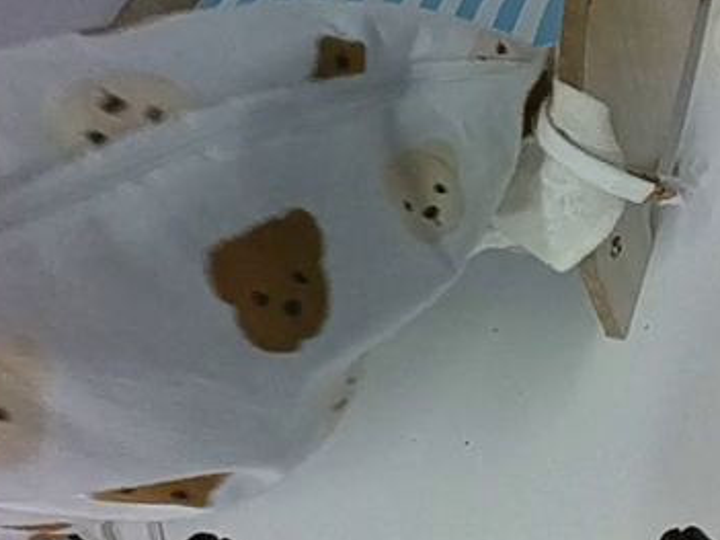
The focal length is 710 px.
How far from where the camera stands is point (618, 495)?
39.8cm

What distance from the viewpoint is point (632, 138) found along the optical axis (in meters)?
0.347

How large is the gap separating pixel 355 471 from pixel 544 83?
0.312 metres

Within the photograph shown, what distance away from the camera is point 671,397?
0.409m

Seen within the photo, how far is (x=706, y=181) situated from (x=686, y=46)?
99 millimetres

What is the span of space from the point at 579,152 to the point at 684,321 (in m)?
0.202

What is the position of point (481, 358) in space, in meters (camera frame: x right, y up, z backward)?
(0.082, -0.061, -0.478)

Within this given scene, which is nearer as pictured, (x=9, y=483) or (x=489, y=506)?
(x=9, y=483)

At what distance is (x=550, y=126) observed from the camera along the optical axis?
0.277 meters

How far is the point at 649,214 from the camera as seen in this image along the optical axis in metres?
0.433

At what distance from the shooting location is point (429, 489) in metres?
0.454

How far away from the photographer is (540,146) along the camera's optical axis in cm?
28.5

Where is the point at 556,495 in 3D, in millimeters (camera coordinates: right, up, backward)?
(120, -143, -415)

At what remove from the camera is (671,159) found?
0.451 m

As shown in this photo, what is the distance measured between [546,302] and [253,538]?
0.897 feet

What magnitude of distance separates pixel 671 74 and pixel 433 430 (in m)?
0.282

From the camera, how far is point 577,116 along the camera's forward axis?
0.909 feet

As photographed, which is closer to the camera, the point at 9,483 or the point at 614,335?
the point at 9,483

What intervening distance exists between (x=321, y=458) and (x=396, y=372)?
0.274 feet

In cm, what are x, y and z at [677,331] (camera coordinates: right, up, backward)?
(20.4, -4.3, -42.3)
